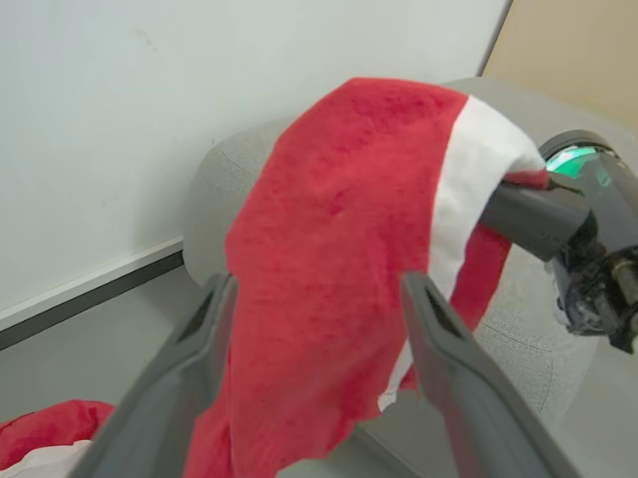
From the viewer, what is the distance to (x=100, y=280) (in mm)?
693

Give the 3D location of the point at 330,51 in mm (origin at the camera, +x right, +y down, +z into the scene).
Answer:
(25, -400, 887)

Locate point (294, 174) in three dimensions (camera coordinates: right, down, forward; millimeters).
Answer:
(-10, -26, 166)

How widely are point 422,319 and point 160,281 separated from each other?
0.79m

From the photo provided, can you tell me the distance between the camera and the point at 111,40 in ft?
1.73

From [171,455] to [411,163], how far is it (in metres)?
0.12

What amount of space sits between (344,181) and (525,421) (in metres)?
0.11

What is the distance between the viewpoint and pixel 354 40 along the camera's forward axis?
3.057 feet

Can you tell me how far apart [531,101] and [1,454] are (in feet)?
3.82

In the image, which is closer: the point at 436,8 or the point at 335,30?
the point at 335,30

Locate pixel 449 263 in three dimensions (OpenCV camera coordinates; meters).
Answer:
(0.045, 0.009, 0.144)

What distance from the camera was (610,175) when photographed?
0.17m

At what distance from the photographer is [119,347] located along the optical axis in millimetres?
669

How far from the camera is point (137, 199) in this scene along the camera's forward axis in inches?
27.08

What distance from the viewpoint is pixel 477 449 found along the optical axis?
0.213ft

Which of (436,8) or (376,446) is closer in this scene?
(376,446)

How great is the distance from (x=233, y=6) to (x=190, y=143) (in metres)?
0.23

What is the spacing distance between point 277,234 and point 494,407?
11.1 cm

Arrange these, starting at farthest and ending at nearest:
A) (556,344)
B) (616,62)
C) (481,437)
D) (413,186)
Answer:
(616,62) → (556,344) → (413,186) → (481,437)

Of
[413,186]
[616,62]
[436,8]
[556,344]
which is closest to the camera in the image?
[413,186]

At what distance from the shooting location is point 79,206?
1.996ft

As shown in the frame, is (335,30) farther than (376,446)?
Yes

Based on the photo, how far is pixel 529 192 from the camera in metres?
0.16
